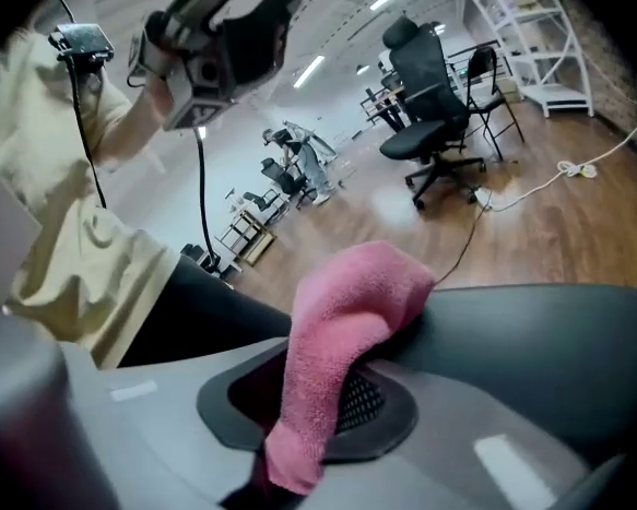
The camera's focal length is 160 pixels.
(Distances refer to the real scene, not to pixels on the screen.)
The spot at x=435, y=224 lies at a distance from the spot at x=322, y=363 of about 109.2 cm.
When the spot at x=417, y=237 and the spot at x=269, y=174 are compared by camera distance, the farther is the spot at x=269, y=174.
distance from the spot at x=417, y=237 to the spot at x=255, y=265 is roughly 232.7 cm
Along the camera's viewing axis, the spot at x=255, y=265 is 255.5 cm out.
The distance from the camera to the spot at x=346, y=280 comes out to 8.4 cm.
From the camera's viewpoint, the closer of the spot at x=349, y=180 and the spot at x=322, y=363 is the spot at x=322, y=363.
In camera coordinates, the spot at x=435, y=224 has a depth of 87.3 cm.
